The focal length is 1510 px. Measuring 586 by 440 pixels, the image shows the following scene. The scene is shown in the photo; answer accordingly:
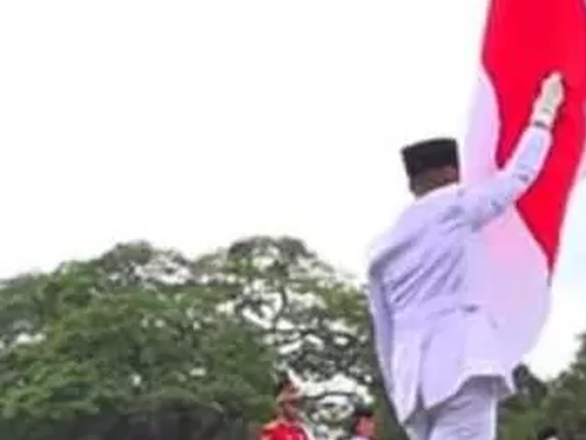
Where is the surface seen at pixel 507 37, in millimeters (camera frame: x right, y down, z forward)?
(561, -475, 3923)

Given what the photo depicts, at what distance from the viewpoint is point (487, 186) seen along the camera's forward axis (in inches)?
157

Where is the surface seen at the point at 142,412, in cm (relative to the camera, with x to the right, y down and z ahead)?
(-294, 375, 2968)

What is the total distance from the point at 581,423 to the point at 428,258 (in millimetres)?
25215

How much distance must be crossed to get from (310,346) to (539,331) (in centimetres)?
2890

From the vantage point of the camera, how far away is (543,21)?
12.7 ft

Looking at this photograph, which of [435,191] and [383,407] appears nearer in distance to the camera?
[435,191]

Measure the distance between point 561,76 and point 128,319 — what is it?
27.5m

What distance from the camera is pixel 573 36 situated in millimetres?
3912

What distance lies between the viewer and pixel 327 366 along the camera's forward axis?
108 ft

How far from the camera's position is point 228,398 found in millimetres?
29755

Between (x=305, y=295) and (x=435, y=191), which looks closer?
(x=435, y=191)

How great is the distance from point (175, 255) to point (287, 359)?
3579 mm

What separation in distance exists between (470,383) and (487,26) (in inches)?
37.3

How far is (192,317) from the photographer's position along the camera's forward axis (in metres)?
31.5

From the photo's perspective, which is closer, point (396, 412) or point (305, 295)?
point (396, 412)

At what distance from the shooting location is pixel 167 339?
101 ft

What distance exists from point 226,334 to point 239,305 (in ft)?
5.62

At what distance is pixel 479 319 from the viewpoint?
413cm

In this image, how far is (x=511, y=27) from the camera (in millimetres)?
3895

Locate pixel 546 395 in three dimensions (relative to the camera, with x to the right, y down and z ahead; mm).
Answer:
(5094, 3519, 30370)
